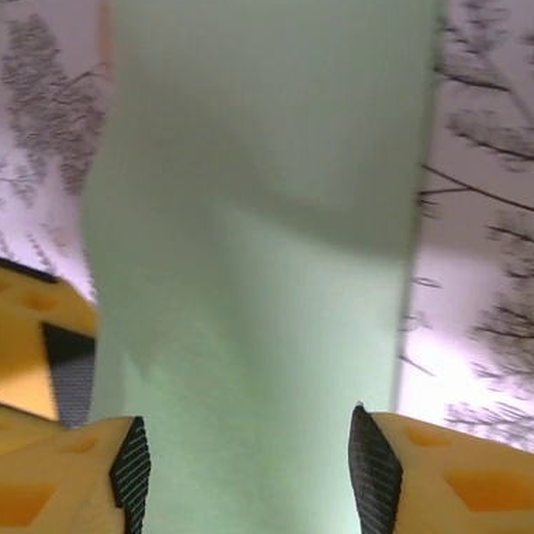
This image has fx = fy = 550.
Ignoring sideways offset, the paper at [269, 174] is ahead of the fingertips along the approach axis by 2.1 inches.
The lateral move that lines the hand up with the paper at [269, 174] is 0.2 inches to the right.
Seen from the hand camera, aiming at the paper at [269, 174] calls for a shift up.
